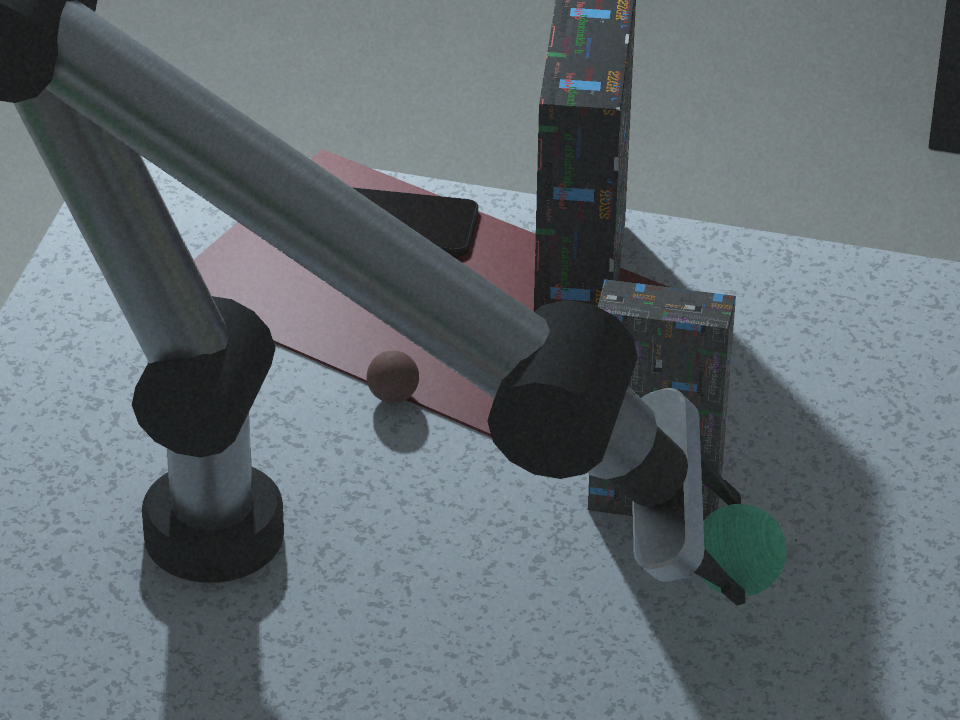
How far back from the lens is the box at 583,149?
~2.32m
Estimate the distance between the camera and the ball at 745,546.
~2.13m
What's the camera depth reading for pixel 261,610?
~2.23m
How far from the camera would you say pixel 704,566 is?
~2.09m
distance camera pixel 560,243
~2.38m
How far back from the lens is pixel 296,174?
~1.98m
